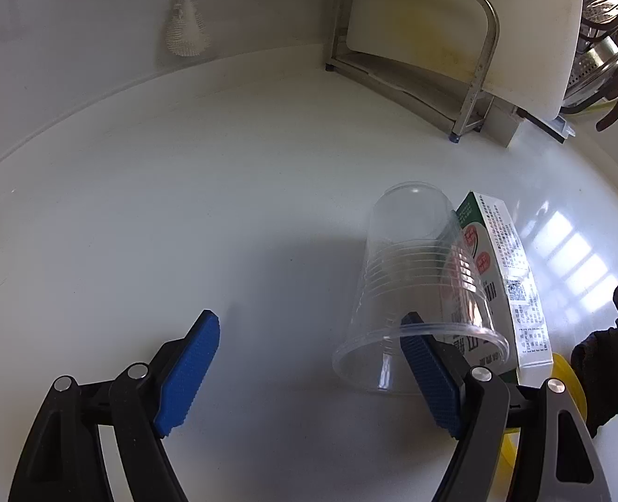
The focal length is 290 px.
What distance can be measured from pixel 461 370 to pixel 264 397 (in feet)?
0.281

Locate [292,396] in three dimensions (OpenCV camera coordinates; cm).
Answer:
(-0.8, 6.7, 12.0)

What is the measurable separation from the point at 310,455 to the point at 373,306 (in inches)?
2.98

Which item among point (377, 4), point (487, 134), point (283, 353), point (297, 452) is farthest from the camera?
point (487, 134)

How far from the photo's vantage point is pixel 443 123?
0.268 meters

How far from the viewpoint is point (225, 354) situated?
128mm

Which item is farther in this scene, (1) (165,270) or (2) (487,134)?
(2) (487,134)

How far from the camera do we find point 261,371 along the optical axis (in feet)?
0.410

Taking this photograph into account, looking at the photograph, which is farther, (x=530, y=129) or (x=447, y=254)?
(x=530, y=129)

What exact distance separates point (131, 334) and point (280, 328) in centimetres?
8.1

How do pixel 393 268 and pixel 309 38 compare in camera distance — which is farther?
pixel 309 38

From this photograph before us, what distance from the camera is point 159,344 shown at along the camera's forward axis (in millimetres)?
126

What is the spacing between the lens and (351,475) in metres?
0.098

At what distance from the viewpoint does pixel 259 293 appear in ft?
0.488

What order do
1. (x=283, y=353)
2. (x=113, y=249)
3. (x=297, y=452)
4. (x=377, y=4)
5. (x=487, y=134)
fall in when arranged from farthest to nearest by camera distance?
(x=487, y=134) > (x=377, y=4) > (x=113, y=249) > (x=283, y=353) > (x=297, y=452)

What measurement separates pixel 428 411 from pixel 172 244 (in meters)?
0.171

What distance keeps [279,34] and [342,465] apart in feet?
1.355

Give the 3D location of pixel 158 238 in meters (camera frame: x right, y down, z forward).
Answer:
(-0.095, -0.007, 0.163)

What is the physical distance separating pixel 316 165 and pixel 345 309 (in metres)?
0.118

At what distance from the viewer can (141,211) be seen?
0.173 meters

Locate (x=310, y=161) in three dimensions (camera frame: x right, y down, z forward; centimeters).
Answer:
(0.1, -7.0, 21.7)

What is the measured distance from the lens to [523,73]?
16.8cm

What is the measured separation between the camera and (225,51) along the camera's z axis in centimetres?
26.0
